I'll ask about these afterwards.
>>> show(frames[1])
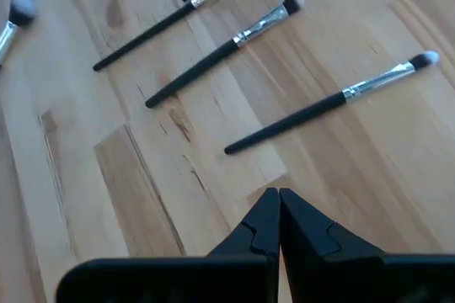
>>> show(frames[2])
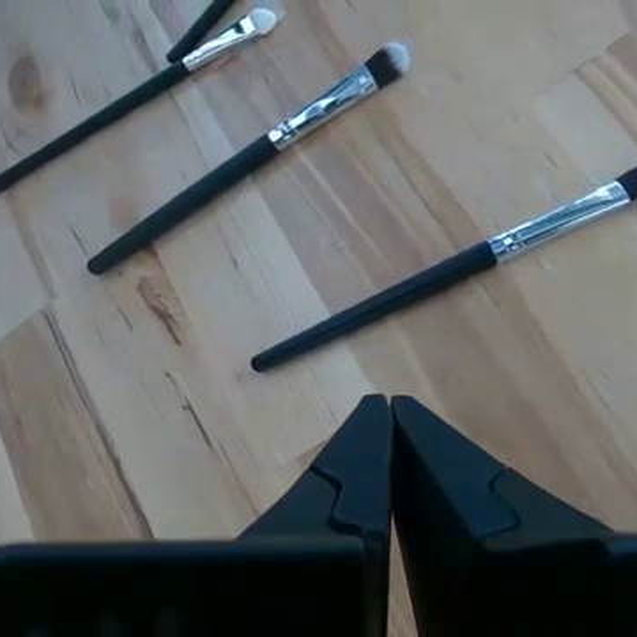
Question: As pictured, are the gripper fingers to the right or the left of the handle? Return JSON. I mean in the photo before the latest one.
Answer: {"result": "left"}

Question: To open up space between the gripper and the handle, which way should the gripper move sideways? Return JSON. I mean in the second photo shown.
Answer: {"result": "left"}

